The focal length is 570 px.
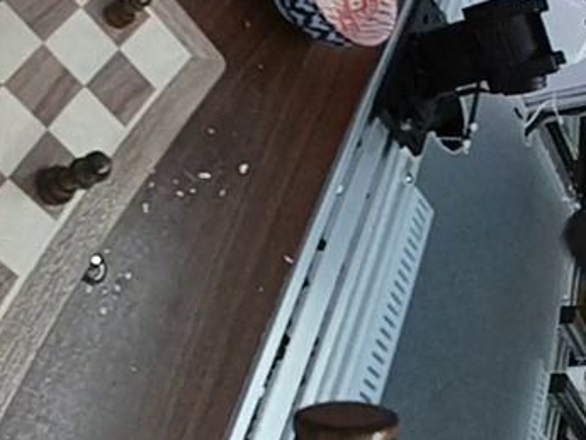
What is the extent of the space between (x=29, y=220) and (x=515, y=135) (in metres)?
0.66

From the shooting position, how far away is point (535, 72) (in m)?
0.44

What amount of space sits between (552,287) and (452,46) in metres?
0.45

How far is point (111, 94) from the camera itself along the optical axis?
0.897 ft

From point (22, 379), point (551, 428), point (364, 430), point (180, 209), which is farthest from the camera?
point (551, 428)

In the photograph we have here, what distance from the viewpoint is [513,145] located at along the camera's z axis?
719 mm

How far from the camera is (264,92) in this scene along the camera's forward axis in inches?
15.39

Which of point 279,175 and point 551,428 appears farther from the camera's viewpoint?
point 551,428

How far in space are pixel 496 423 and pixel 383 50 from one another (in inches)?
16.56

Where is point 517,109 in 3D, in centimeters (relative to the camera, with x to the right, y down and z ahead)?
(30.9, -15.8, 74.8)

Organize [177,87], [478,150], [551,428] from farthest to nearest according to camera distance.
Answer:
[551,428]
[478,150]
[177,87]

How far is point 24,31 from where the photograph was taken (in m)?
0.24

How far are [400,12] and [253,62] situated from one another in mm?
228

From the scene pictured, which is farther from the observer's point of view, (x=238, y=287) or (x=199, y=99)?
(x=238, y=287)

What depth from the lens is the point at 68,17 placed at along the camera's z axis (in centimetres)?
25.8

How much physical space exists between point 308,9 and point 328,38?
0.091 feet

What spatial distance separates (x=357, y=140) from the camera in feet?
1.51

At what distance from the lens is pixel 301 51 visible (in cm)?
42.5

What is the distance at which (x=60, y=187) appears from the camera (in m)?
0.23

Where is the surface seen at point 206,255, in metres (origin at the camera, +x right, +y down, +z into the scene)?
(-0.051, 0.021, 0.336)

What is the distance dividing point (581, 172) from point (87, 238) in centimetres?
98.5

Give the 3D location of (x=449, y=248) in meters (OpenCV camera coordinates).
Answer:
(0.153, 0.027, 0.545)
